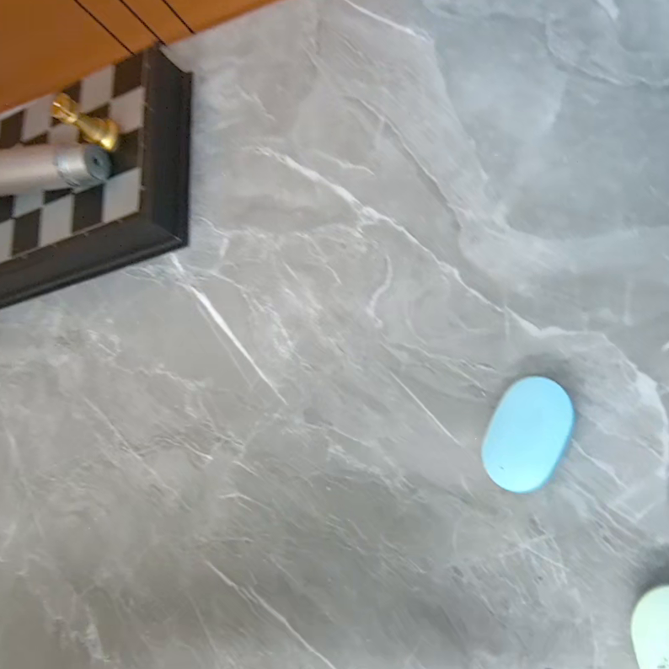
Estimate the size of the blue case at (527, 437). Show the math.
True size ≈ 5.9 cm
Opposite edges: (504, 488), (553, 380)
Apparent size = √((553 - 504)² + (488 - 380)²) = 119 px
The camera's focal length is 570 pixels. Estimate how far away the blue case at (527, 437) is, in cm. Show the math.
Distance = focal length × true size / apparent size = 570 × 5.9 / 119 = 28.3 cm
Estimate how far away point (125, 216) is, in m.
0.43
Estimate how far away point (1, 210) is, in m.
0.49
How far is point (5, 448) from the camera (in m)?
0.49
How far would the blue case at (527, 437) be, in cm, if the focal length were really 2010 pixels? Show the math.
Distance = focal length × true size / apparent size = 2010 × 5.9 / 119 = 99.7 cm
